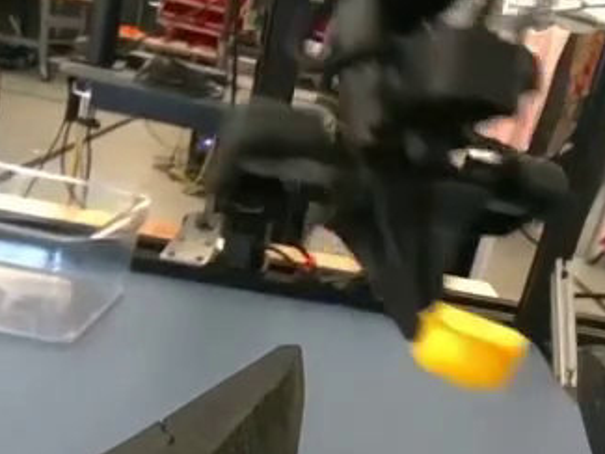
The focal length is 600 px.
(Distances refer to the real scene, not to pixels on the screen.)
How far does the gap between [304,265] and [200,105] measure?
1.503 feet

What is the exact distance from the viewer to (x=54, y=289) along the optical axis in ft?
1.77

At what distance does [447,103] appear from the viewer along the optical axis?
25.6 centimetres

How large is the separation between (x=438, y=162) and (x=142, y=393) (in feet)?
1.05

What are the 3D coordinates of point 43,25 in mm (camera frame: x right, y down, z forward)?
(-2039, -1607, 5265)

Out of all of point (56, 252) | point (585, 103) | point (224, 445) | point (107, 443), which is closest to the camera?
point (224, 445)

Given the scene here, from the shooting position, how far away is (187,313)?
619mm

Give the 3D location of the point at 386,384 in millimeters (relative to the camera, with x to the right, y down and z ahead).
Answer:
(79, 147, 550)

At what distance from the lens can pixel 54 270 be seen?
1.741 feet

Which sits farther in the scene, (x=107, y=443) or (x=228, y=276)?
(x=228, y=276)

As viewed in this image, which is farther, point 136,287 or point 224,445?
point 136,287

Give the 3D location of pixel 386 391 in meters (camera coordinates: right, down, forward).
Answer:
(0.077, 0.151, 0.539)

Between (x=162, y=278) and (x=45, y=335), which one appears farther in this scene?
(x=162, y=278)

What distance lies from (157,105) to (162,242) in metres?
0.43

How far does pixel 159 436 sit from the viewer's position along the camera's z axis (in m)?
0.07

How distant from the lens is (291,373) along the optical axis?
94mm

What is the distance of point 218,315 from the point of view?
0.63 m

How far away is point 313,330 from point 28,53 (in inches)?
213.19

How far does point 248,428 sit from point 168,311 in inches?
21.90

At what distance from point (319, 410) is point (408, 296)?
0.25 m

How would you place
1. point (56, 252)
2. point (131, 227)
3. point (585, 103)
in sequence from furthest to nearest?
point (585, 103)
point (131, 227)
point (56, 252)

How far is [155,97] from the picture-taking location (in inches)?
43.18

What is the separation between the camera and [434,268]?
284 millimetres
